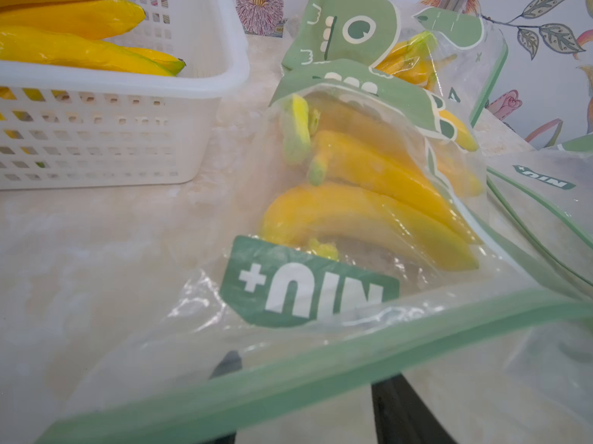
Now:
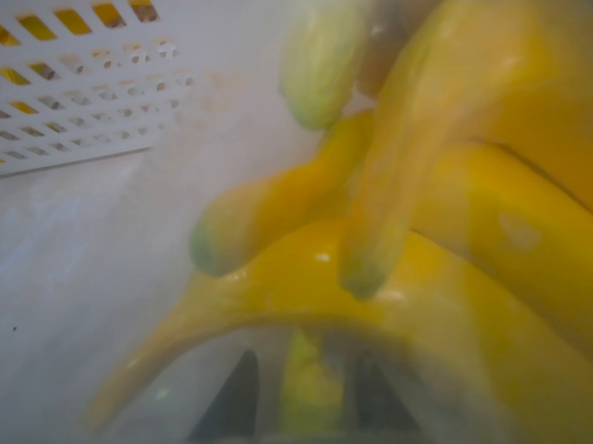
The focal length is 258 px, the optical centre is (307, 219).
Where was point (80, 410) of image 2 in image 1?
[52, 361]
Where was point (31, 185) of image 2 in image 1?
[5, 200]
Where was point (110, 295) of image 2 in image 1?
[80, 284]
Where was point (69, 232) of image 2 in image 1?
[43, 238]
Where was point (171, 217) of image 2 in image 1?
[133, 234]
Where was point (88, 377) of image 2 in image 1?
[59, 339]
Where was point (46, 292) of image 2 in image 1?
[20, 281]
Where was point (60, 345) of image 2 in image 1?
[33, 318]
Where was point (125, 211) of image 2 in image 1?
[95, 227]
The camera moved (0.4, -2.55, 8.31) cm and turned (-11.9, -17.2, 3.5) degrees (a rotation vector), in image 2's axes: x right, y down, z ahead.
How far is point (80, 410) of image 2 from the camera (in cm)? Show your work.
In image 1: (52, 361)
Lens distortion: small, but non-square pixels can throw off triangulation
Estimated depth ~ 10.0 cm
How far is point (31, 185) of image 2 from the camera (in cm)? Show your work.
In image 1: (5, 200)
Lens distortion: small
Corrected for the turn = (5, 200) rotated by (11.9, 17.2, -3.5) degrees = (137, 168)
Parallax in x = 137 - 31 = 106 px
Pixels from centre = 137 - 307 = -170 px
Depth = (focal length * move right - pixels from centre * move ahead) / parallax = (258 * 0.4 - (-170) * 8.31) / 106 = (103.2 - (-1412.7)) / 106 = 1515.9 / 106 = 14.3 cm
